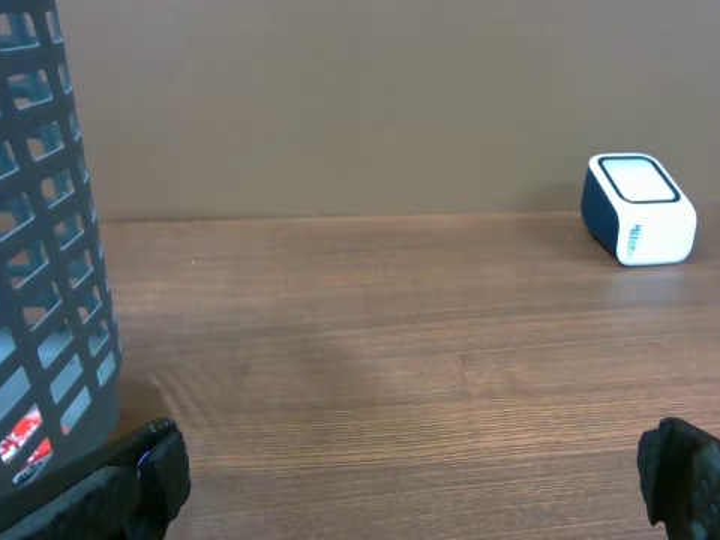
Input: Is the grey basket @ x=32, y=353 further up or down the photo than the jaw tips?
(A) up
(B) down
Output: A
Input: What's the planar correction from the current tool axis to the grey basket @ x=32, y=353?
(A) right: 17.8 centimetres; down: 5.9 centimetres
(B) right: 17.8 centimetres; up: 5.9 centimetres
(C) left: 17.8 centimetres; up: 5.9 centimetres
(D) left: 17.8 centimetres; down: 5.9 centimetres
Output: D
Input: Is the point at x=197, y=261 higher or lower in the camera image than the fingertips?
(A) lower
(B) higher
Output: B
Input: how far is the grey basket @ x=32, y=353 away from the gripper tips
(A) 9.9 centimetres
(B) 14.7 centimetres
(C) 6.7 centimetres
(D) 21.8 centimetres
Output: D
